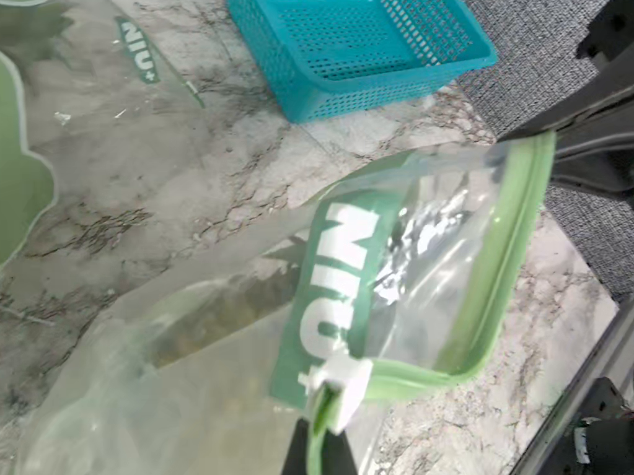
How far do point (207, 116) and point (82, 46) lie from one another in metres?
0.132

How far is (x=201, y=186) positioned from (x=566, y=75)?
58.6cm

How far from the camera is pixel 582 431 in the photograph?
1.567ft

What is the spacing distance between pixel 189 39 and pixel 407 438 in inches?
18.44

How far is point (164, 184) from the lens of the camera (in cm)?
39.7

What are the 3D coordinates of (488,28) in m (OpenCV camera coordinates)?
(0.295, -0.339, 0.696)

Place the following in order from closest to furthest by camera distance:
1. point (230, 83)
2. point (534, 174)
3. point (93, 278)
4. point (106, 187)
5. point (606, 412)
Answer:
point (534, 174)
point (93, 278)
point (106, 187)
point (230, 83)
point (606, 412)

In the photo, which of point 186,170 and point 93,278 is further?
point 186,170

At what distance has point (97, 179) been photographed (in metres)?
0.369

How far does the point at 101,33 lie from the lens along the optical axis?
360mm

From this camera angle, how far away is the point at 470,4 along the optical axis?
0.702 metres

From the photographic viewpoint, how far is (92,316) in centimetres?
33.1

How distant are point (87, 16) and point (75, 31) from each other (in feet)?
0.053

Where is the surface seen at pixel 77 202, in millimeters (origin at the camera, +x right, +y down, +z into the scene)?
(-207, -29, 355)

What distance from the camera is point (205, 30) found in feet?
1.619

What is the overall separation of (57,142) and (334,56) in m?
0.377

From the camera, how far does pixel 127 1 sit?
0.458m

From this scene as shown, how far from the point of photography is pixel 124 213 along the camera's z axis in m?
0.369

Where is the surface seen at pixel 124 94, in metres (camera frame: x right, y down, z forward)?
(-0.192, -0.134, 0.402)

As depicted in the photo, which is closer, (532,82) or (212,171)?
(212,171)

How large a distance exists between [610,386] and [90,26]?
0.688m

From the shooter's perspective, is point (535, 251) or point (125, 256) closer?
point (125, 256)

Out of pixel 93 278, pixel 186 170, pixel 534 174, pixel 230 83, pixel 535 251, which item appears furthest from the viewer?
pixel 535 251
